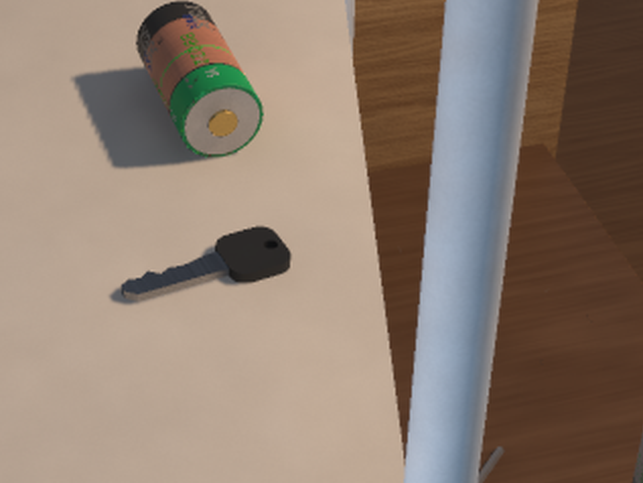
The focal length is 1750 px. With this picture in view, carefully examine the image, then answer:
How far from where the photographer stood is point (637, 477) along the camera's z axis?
0.890 meters

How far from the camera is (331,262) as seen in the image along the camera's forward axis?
0.494m

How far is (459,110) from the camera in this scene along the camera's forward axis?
11.79 inches

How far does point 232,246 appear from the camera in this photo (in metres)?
0.492

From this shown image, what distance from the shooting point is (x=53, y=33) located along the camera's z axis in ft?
1.914
